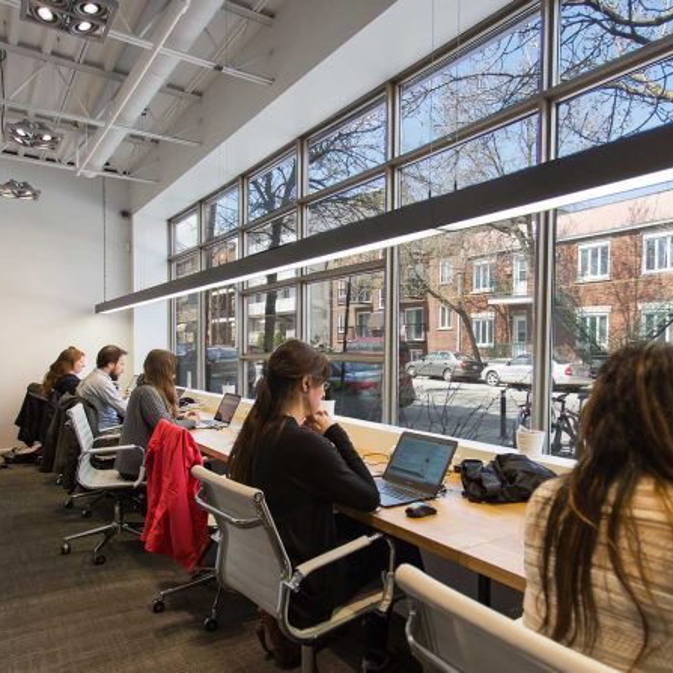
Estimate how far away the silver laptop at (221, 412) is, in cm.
452.7
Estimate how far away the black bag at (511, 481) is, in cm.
226.6
